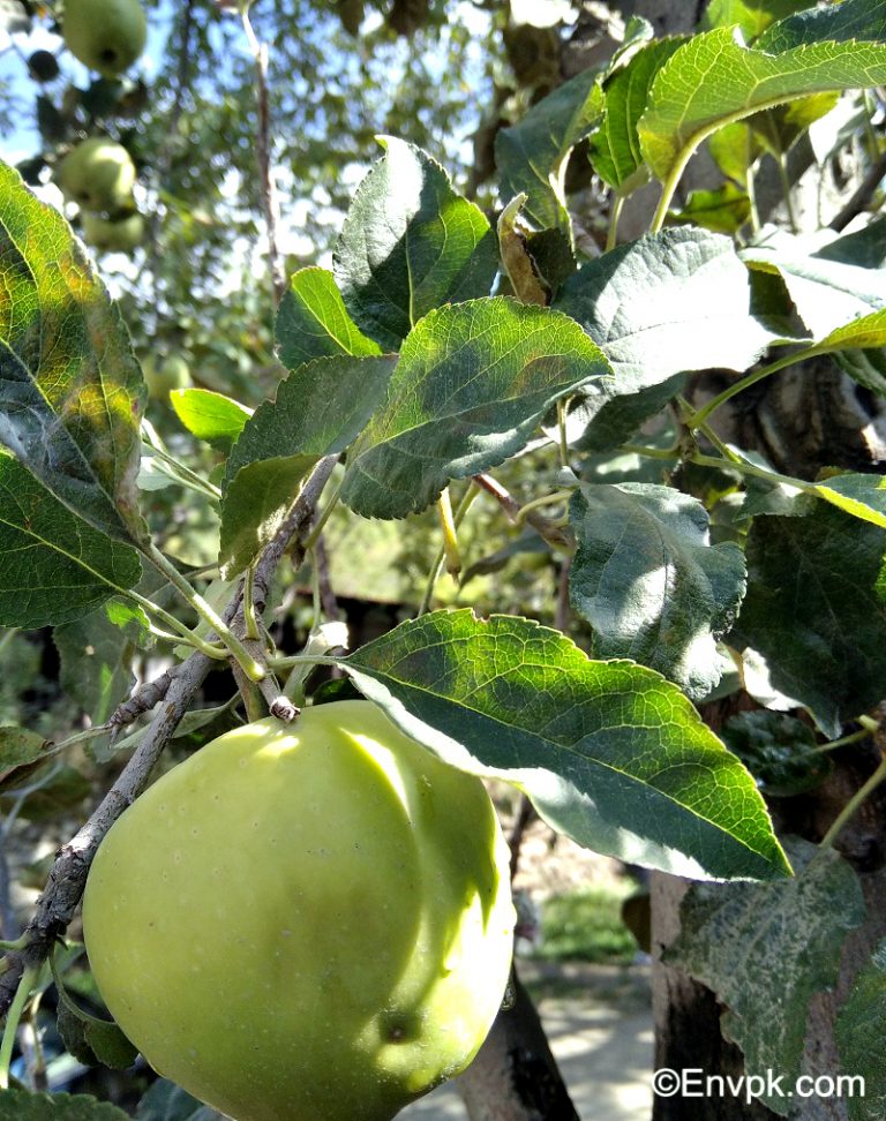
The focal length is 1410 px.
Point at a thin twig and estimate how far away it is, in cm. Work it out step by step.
Pixel: (530, 518)
Edge pixels: (473, 475), (571, 547)
Size in the image = √((571 − 473)² + (547 − 475)²) = 122 px
Real size ≈ 2.8 cm
Distance from the camera = focal length × real size ÷ size in the image = 1410 × 2.8 ÷ 122 = 32.4 cm
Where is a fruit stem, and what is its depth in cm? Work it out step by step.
Pixel: (207, 614)
Edge pixels: (147, 544), (262, 677)
Size in the image = √((262 − 147)² + (677 − 544)²) = 176 px
Real size ≈ 3.2 cm
Distance from the camera = focal length × real size ÷ size in the image = 1410 × 3.2 ÷ 176 = 25.6 cm
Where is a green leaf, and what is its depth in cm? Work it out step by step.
Pixel: (573, 742)
Edge pixels: (380, 638), (785, 863)
Size in the image = √((785 − 380)² + (863 − 638)²) = 463 px
Real size ≈ 7.7 cm
Distance from the camera = focal length × real size ÷ size in the image = 1410 × 7.7 ÷ 463 = 23.4 cm
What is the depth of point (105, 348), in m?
0.240
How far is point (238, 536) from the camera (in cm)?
24.9
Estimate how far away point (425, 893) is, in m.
0.239
